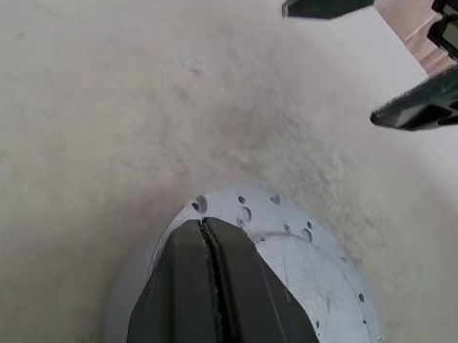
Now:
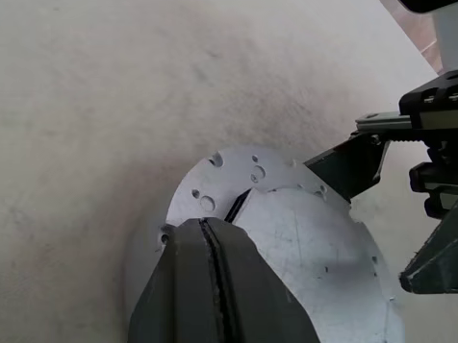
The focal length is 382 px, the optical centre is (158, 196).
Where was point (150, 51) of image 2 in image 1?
[128, 47]
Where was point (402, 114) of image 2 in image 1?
moved
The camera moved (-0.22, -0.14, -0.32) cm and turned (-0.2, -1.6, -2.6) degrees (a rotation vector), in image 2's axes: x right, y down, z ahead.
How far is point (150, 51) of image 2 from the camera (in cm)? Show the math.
Same point in image 1: (128, 47)
Lens distortion: small
Corrected for the turn = (128, 47) rotated by (0.2, 1.6, 2.6) degrees = (145, 45)
Shift in y = 45 − 51 = -6 px, too small to triangulate
Depth ≈ 16.2 cm
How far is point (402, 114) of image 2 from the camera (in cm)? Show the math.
Same point in image 1: it moved, so can't triangulate
Depth ≈ 15.7 cm
